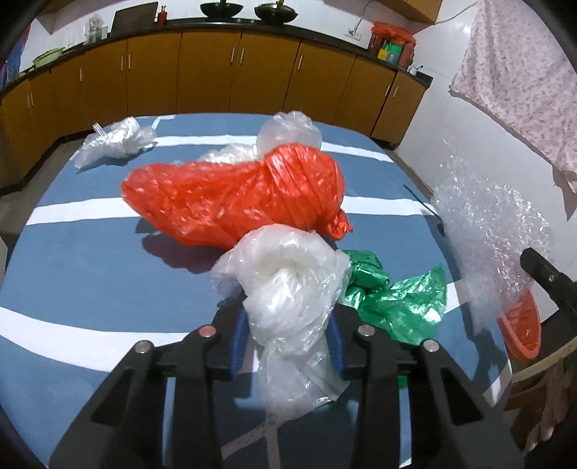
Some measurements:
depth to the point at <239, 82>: 1.157 m
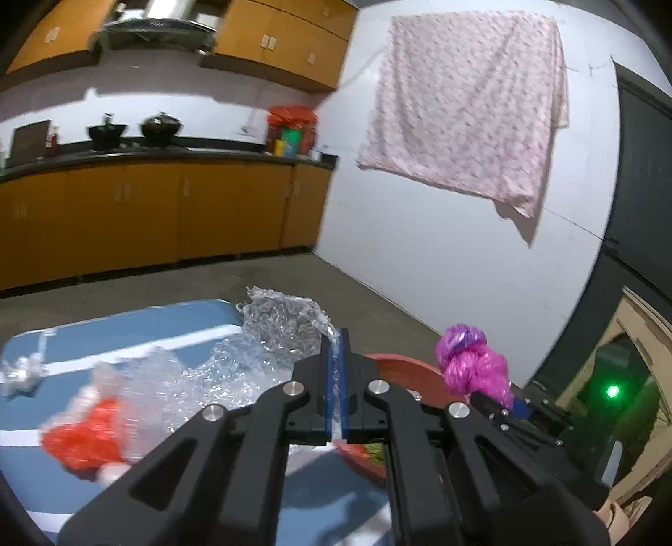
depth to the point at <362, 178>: 1.753 m
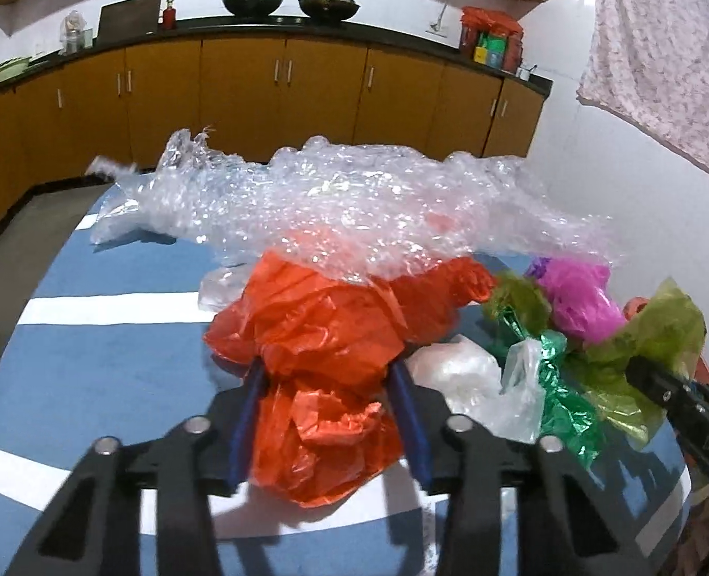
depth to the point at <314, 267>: 0.113 m
